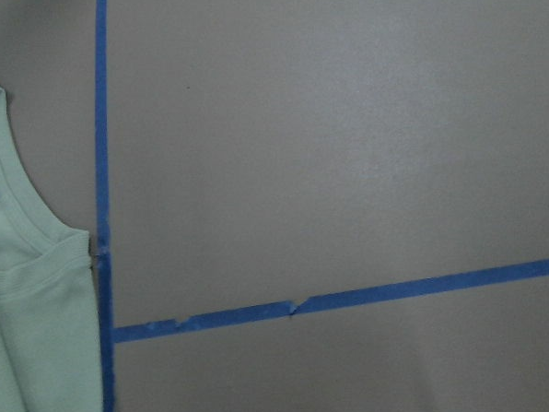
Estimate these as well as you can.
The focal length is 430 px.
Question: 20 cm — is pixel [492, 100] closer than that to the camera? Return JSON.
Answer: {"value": false}

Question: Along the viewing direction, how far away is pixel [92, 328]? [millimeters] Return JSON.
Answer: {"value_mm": 284}

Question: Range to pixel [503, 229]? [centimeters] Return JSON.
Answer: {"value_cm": 28.1}

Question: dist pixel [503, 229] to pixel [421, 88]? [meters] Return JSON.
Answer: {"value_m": 0.119}

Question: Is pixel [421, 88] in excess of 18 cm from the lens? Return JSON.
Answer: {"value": true}

